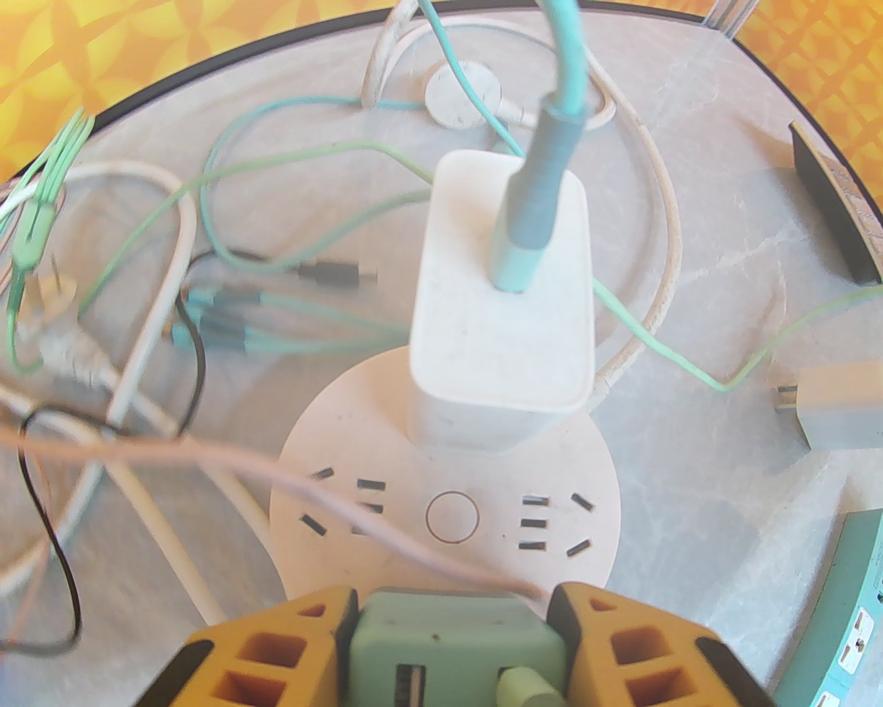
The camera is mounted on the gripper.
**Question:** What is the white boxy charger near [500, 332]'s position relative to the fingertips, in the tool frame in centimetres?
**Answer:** Right: 1.5 cm, up: 5.3 cm, forward: 1.0 cm.

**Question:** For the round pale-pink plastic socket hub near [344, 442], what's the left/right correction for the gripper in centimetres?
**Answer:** Left: 1.9 cm.

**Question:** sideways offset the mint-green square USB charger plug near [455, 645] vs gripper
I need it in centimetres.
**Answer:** Right: 0.6 cm.

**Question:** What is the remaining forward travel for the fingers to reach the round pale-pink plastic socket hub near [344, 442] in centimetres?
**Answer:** 4.0 cm.

